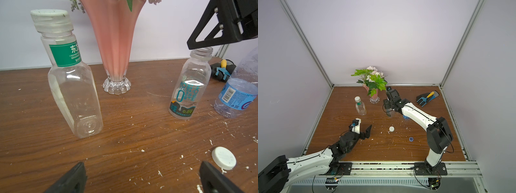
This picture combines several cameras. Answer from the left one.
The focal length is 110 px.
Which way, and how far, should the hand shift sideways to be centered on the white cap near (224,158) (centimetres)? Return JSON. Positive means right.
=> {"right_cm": 16.6}
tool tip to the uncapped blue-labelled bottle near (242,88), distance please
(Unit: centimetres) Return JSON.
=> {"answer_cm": 30.4}
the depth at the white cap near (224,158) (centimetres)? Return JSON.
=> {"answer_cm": 22.7}
